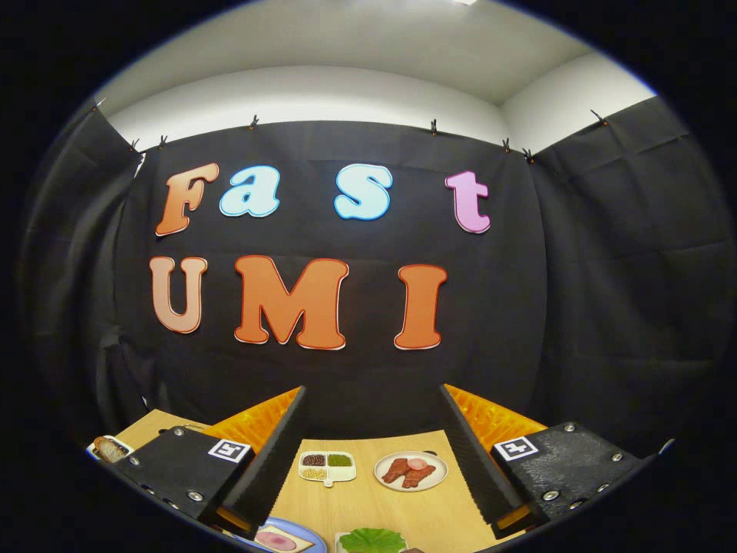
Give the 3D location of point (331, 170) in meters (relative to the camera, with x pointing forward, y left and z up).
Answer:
(0.851, 0.140, 0.452)

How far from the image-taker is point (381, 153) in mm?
883

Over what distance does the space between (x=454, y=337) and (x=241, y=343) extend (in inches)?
29.91

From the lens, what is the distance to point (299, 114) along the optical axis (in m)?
1.002

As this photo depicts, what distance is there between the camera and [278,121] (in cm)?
97.7

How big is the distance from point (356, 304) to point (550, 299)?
83.4 cm

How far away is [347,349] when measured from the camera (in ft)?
2.621

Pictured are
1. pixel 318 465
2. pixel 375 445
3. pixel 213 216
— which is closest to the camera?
pixel 318 465

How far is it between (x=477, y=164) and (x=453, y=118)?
0.643 meters

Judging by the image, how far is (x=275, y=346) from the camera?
0.787 m

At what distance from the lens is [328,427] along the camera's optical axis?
2.529 ft

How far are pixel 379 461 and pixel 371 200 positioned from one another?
0.974 metres

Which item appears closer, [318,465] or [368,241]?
[318,465]

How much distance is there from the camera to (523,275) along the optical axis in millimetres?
888

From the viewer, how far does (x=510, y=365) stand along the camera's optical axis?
2.761ft

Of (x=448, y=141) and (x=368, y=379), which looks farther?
(x=448, y=141)

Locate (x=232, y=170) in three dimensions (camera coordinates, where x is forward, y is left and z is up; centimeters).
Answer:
(83.4, 55.6, 50.1)

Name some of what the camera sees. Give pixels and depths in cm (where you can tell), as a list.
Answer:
- blue plate [289,538]
- white divided dish [327,465]: 52.6 cm
- toaster [110,447]
- leafy greens [371,540]
- wooden table [369,508]
